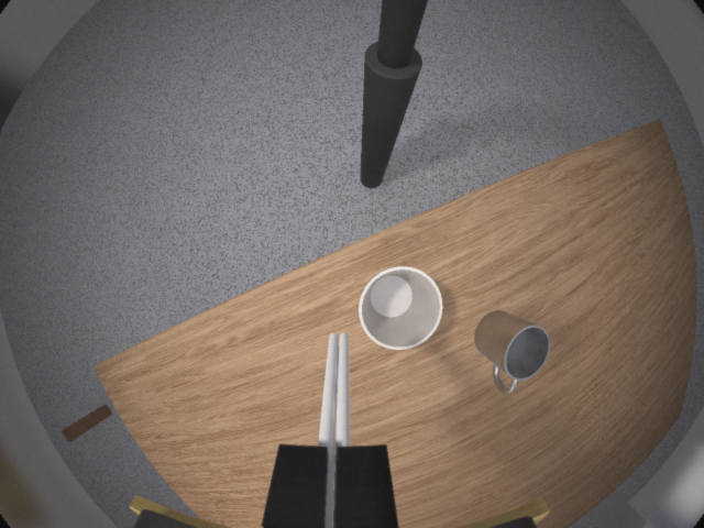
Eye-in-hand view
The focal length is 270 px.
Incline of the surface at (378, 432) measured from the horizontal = 0°
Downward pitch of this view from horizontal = 87°
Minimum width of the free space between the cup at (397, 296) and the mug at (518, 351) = 0.09 metres
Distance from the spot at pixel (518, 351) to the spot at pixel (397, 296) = 0.20 metres
